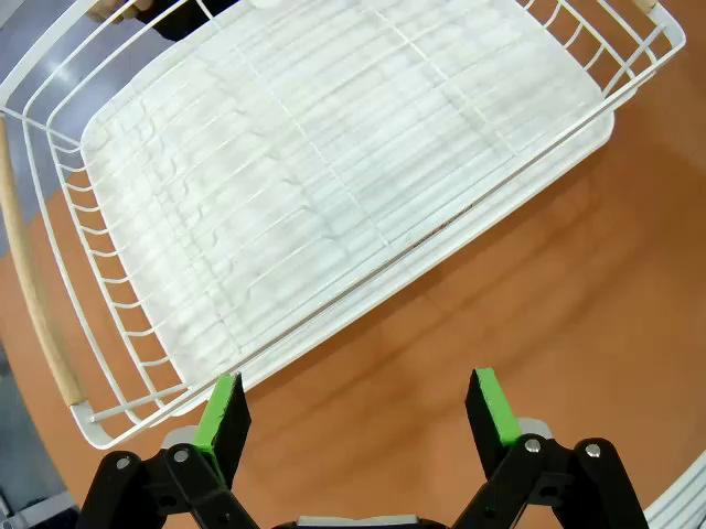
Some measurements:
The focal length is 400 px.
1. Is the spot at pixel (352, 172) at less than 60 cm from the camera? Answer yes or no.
yes
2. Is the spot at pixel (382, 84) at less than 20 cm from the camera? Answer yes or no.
no
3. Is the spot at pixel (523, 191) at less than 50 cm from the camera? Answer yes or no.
yes
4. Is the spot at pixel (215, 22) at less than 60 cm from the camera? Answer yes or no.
yes
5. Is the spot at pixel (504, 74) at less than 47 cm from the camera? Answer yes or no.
yes
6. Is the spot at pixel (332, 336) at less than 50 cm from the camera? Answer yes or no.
yes
